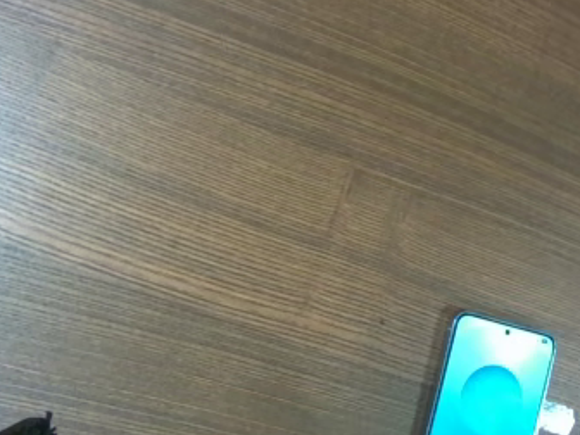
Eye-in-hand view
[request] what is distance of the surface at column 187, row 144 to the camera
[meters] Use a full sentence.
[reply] The surface at column 187, row 144 lies at roughly 0.304 meters from the camera.
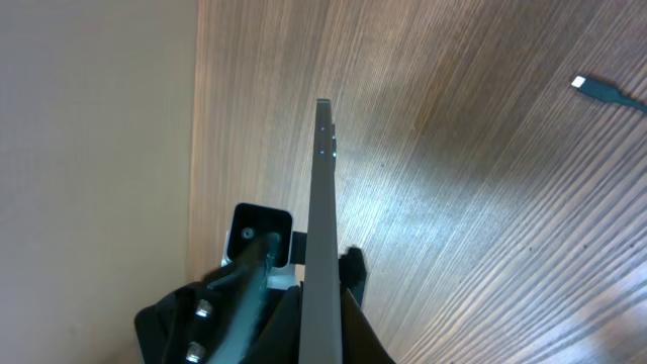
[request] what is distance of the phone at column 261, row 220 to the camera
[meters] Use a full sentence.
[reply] The phone at column 261, row 220 lies at roughly 0.229 meters from the camera.
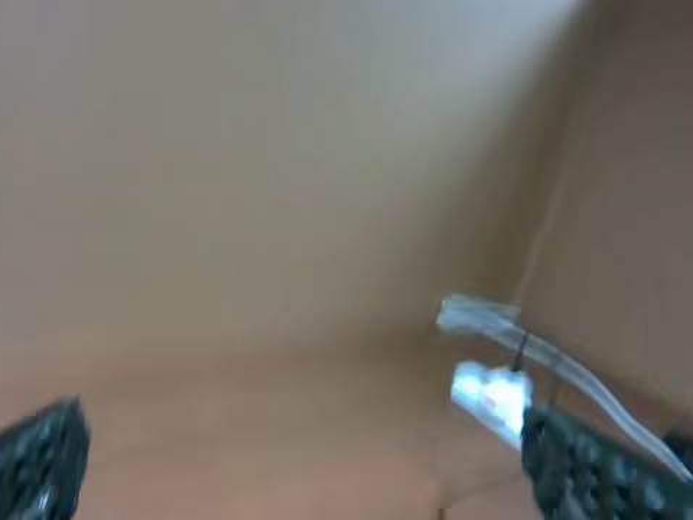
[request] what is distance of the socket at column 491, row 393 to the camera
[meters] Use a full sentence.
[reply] The socket at column 491, row 393 lies at roughly 0.676 meters from the camera.
